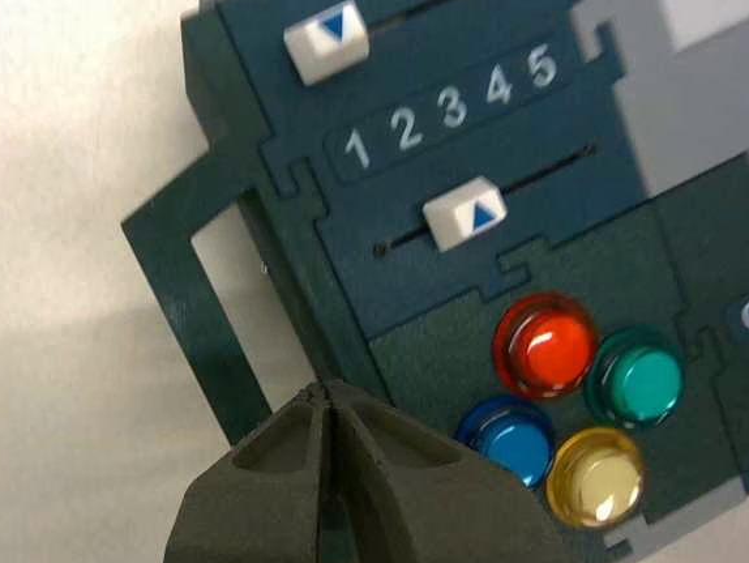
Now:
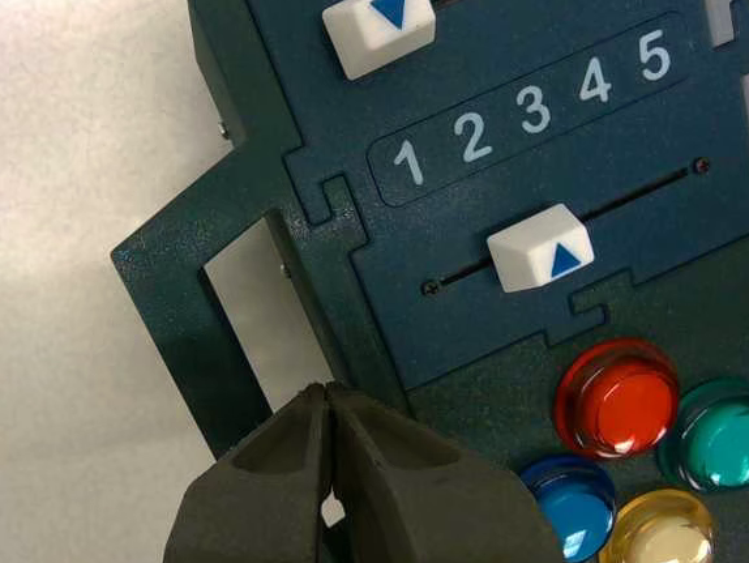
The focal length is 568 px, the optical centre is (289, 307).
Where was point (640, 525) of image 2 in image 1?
[577, 461]
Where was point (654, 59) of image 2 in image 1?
[541, 70]
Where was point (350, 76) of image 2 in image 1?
[306, 83]
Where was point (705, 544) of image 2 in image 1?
[638, 478]
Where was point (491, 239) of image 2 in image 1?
[425, 207]
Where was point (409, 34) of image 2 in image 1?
[348, 45]
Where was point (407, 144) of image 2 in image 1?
[355, 135]
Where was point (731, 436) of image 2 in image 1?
[643, 377]
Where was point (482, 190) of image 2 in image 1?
[416, 170]
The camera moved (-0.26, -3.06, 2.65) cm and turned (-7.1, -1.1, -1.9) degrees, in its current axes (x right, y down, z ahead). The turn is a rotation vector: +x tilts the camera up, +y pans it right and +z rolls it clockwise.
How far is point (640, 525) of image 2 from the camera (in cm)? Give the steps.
In image 1: (577, 461)
Lens distortion: small
Corrected for the turn = (577, 461) rotated by (7.1, 1.1, 1.9) degrees = (579, 398)
Shift in y = 398 - 525 = -127 px
Pixels from centre = 398 - 307 = 91 px
Depth = (focal length * move down - pixels from centre * move ahead) / shift = (568 * (-3.06) - 91 * 2.65) / (-127) = (-1738.08 - 241.15) / (-127) = -1979.23 / (-127) = 15.6 cm
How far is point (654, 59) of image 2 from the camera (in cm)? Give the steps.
In image 1: (541, 70)
Lens distortion: small
Corrected for the turn = (541, 70) rotated by (7.1, 1.1, 1.9) degrees = (580, -11)
Shift in x = 580 - 654 = -74 px
Pixels from centre = 580 - 289 = 291 px
Depth = (focal length * move right - pixels from centre * move ahead) / shift = (568 * (-0.26) - 291 * 2.65) / (-74) = (-147.68 - 771.15) / (-74) = -918.83 / (-74) = 12.4 cm
